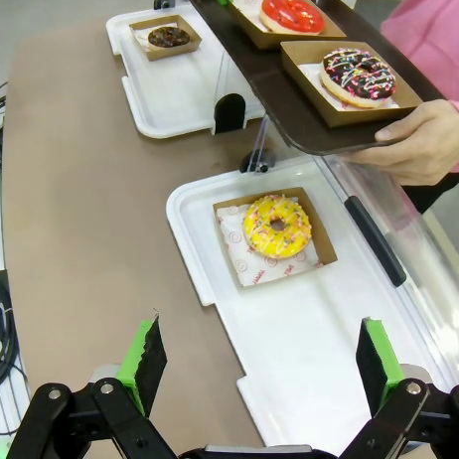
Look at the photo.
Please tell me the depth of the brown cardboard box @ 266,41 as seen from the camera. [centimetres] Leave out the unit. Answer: 40.5
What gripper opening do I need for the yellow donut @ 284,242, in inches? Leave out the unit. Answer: 3.7
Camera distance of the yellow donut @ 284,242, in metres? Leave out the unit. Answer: 0.483
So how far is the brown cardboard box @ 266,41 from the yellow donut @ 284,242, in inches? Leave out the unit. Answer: 10.5
